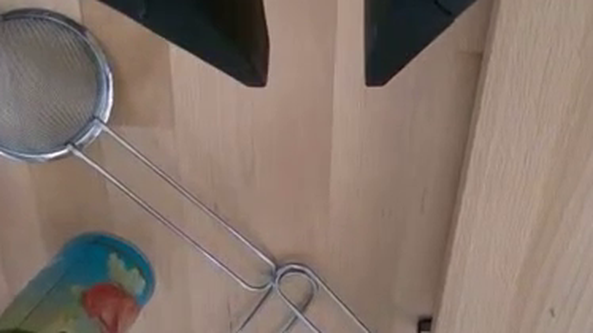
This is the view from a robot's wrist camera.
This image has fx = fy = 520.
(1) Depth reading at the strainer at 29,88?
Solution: 28.7 cm
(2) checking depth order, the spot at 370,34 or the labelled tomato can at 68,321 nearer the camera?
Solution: the spot at 370,34
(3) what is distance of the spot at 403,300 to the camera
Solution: 34.9 cm
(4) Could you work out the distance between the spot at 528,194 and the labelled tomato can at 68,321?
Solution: 25.5 cm
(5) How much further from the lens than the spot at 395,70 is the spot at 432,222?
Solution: 22.7 cm
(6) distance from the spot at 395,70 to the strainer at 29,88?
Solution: 25.1 cm
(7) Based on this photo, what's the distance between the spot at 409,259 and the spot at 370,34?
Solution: 27.4 cm
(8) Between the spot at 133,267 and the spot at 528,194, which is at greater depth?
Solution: the spot at 133,267
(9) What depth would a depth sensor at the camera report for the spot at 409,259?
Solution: 33.5 cm
